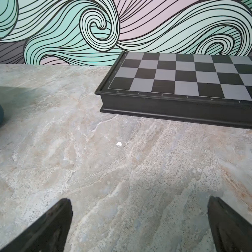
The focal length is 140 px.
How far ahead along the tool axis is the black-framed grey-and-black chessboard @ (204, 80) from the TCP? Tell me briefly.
The black-framed grey-and-black chessboard @ (204, 80) is 21.1 cm ahead.
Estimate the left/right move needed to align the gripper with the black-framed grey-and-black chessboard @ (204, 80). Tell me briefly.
That's 12.6 cm right.
